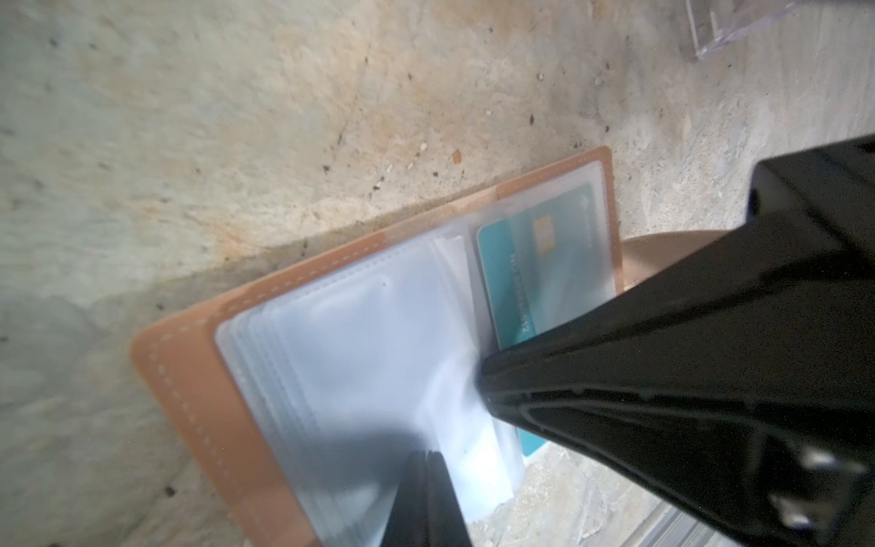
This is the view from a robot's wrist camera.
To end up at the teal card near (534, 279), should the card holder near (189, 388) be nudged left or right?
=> right
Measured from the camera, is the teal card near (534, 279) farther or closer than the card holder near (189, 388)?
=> farther
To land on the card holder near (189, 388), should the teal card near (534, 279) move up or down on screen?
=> down
